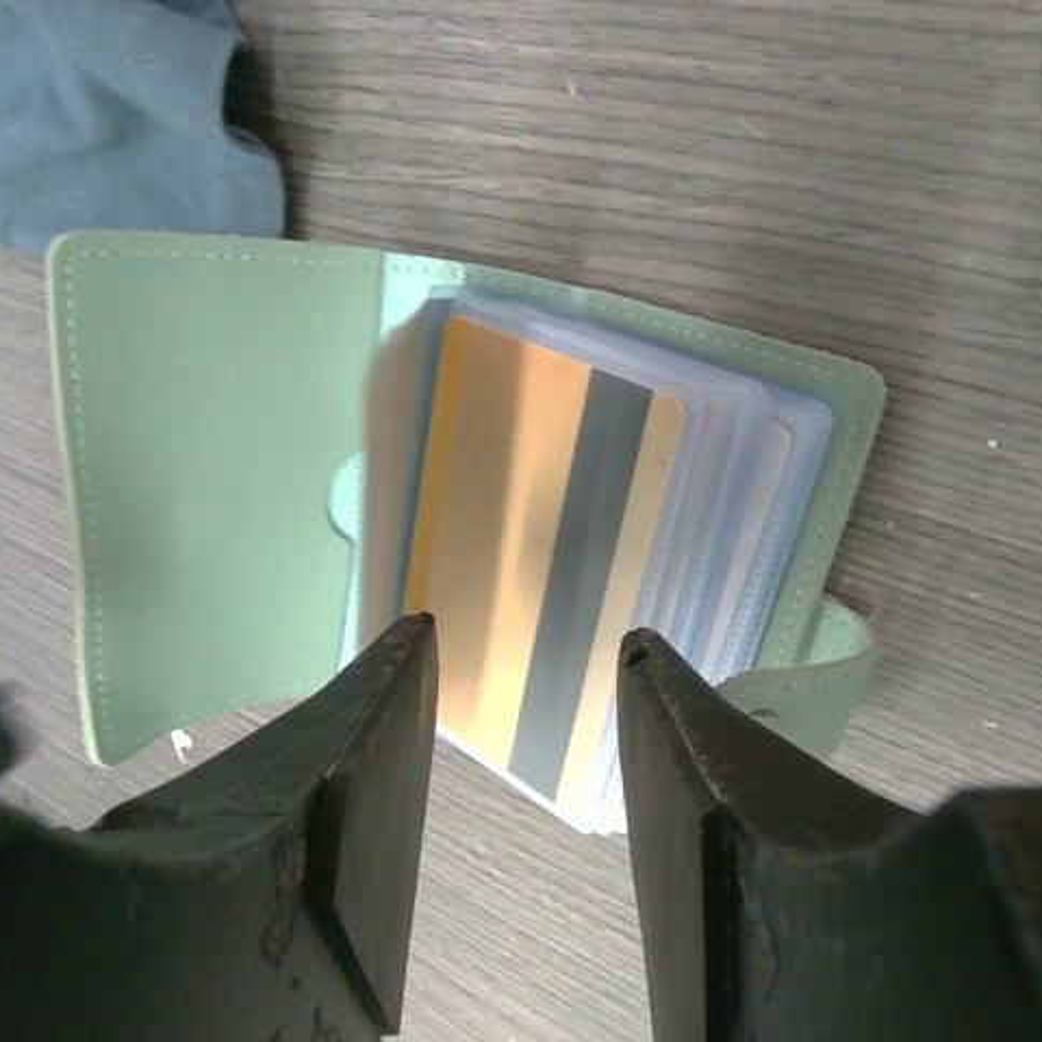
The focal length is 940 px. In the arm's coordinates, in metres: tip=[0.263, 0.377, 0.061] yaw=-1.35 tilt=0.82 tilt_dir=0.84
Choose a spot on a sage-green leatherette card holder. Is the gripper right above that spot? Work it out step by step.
Sage-green leatherette card holder: at (244, 346)
Where the gripper would land: (605, 601)
Offset right in the image ≈ -0.063 m
Offset up in the image ≈ 0.045 m
Image right, in the arm's axes = (cos(yaw), sin(yaw)) = (cos(-1.35), sin(-1.35)) = (0.219, -0.976)
Image up, in the arm's axes = (-sin(yaw), cos(yaw)) = (0.976, 0.219)
Move = offset right × image right + offset up × image up = -0.063 × (0.219, -0.976) + 0.045 × (0.976, 0.219) = (0.030, 0.071) m
New position = tip + move = (0.263, 0.377) + (0.030, 0.071) = (0.293, 0.448) m
Distance to move = √(0.030² + 0.071²) = 0.077 m
Lined up (within 0.02 m)? 0.077 ≥ 0.02, so no
